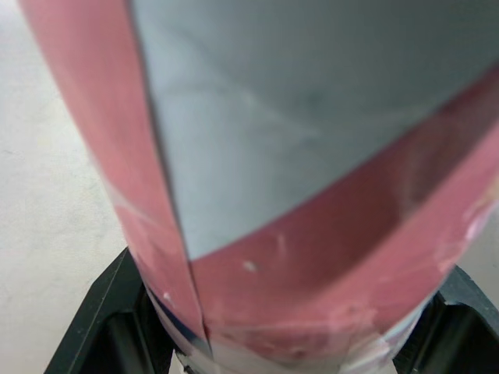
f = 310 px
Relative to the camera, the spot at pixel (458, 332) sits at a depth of 60 millimetres.
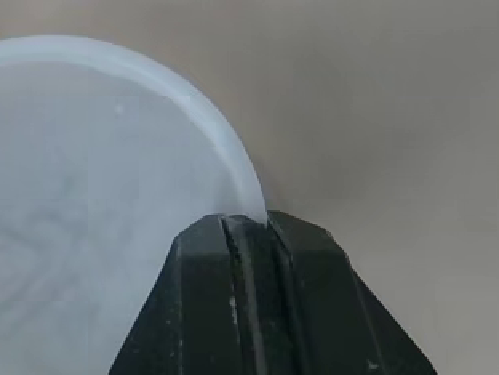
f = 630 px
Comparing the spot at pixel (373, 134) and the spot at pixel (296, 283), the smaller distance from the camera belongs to the spot at pixel (296, 283).
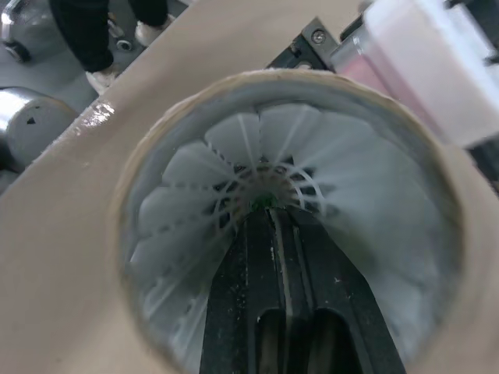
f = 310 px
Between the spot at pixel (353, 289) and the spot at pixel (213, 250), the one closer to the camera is the spot at pixel (353, 289).
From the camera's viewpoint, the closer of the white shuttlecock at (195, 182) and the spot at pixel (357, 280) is the spot at pixel (357, 280).
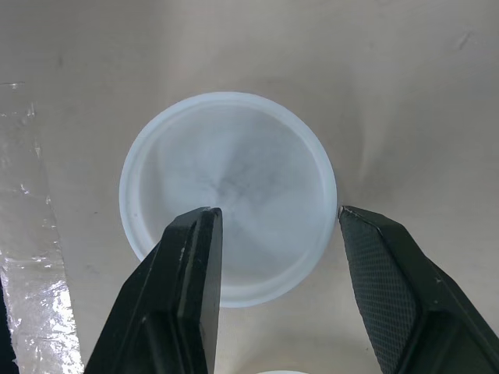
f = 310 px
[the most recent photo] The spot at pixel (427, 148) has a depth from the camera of 97 millimetres.
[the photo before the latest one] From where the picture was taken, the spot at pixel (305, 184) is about 101 millimetres away.
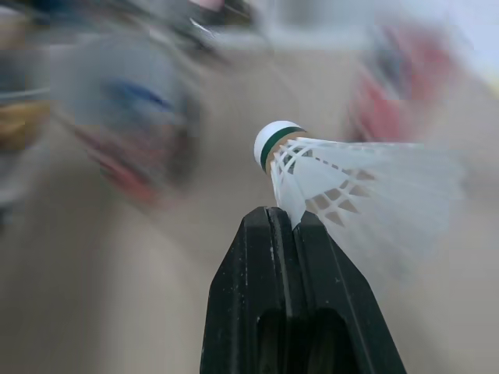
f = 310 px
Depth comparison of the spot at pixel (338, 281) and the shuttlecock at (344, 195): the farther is the shuttlecock at (344, 195).
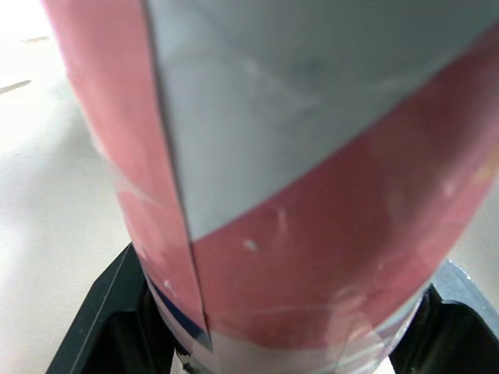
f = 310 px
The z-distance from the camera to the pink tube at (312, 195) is 47 millimetres.
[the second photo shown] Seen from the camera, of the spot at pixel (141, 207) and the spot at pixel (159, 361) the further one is the spot at pixel (141, 207).
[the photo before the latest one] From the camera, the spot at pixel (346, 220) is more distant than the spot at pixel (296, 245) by 49 millimetres.
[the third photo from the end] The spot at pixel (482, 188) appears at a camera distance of 98 millimetres.
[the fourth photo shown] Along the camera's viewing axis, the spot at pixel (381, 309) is 71 millimetres out.
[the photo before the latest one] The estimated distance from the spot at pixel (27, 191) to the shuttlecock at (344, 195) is 268 millimetres.
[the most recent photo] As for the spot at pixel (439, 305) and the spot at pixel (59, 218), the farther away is the spot at pixel (59, 218).
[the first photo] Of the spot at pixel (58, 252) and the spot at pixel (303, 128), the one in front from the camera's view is the spot at pixel (303, 128).
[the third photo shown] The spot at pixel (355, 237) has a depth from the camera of 94 millimetres.
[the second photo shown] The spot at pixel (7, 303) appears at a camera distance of 104 millimetres.
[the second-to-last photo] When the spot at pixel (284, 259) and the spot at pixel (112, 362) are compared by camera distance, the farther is the spot at pixel (112, 362).
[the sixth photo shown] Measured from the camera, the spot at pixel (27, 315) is 93 millimetres away.
